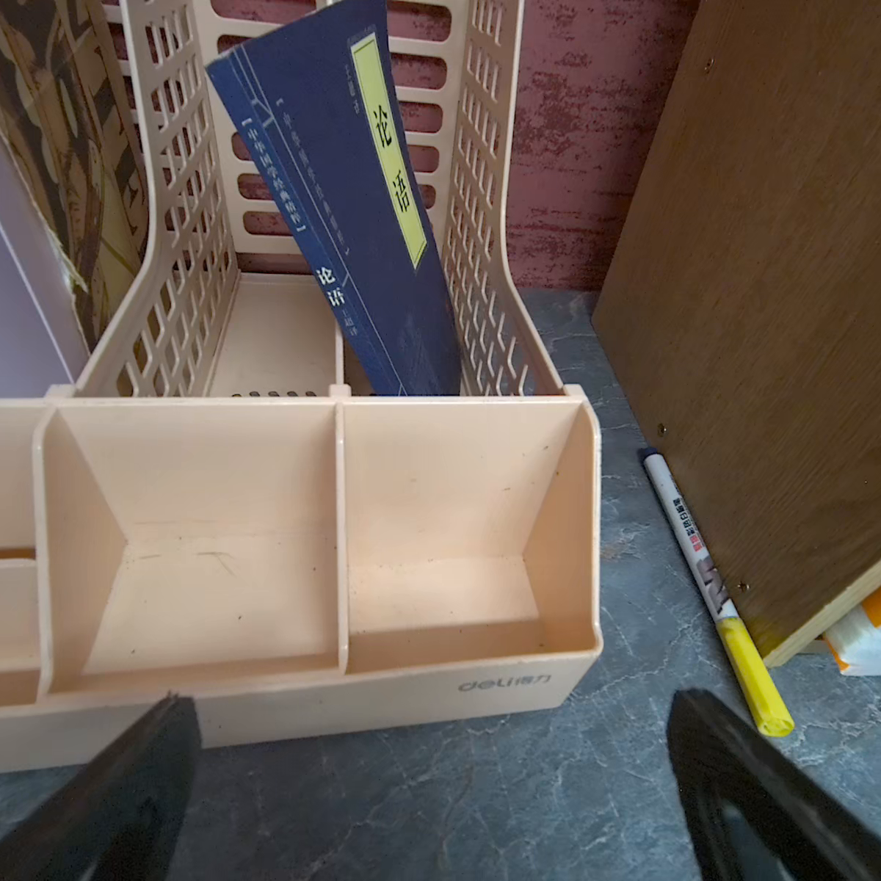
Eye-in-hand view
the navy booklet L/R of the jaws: Left.
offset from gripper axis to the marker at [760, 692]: 5 in to the right / 3 in down.
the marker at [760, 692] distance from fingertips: 7 in.
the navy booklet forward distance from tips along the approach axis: 5 in.
